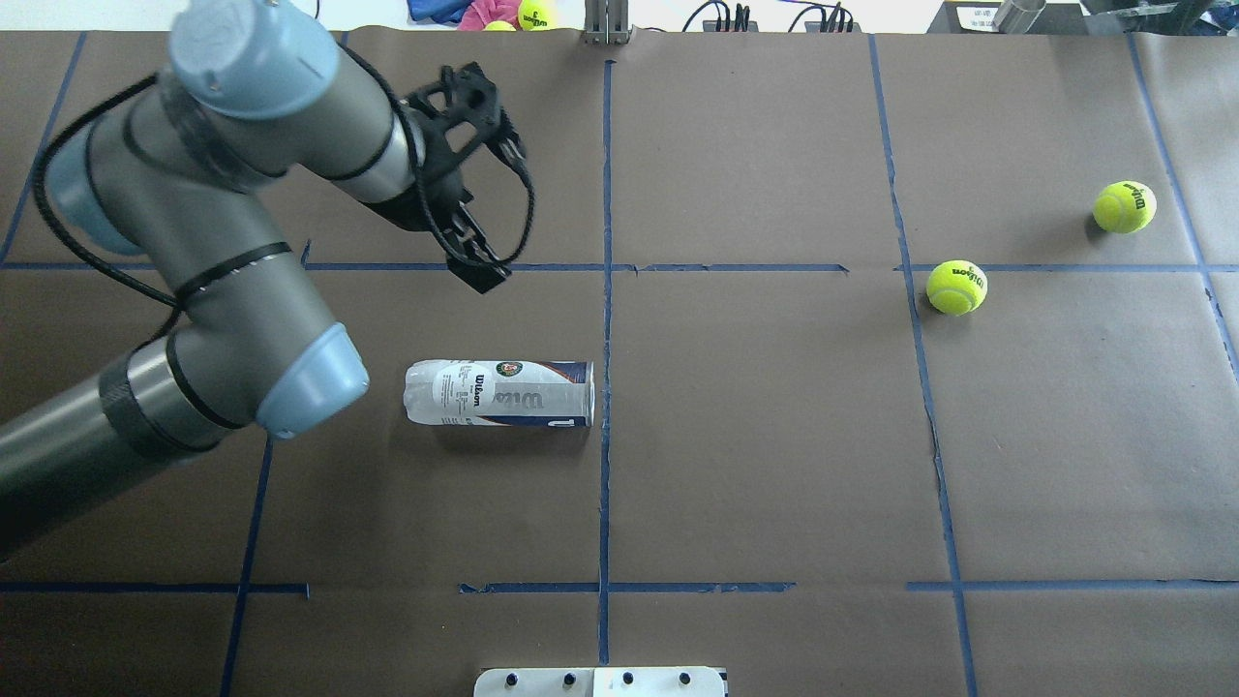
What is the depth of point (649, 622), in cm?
74.2
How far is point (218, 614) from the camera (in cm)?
74.0
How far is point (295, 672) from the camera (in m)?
0.72
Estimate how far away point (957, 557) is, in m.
0.77
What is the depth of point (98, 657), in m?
0.72
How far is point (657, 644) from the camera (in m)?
0.74
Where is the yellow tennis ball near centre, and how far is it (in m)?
(957, 287), 0.824 m
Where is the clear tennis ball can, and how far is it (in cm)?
(438, 391), 76.2 cm
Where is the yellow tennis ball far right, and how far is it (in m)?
(1126, 205), 0.872 m
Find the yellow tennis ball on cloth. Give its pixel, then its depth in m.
(533, 15), 1.119 m
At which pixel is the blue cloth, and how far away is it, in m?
(449, 12), 1.172 m
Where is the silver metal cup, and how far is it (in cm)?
(1014, 16), 107.7 cm
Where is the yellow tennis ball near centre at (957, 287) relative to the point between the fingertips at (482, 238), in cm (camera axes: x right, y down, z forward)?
54.7, 3.4, 15.1
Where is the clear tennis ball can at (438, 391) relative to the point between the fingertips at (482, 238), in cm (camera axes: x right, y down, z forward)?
-6.8, 15.8, 8.9
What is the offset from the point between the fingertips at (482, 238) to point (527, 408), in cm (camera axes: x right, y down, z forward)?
2.9, 17.8, 10.9
